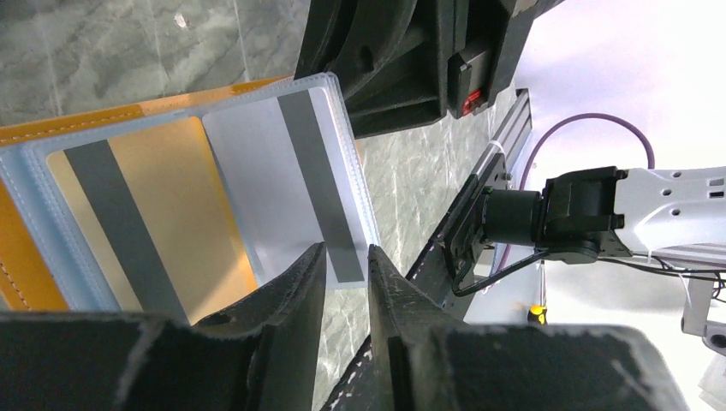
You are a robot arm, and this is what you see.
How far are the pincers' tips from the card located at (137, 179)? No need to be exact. 8 cm
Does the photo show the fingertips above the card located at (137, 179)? no
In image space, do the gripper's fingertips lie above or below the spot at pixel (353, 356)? above
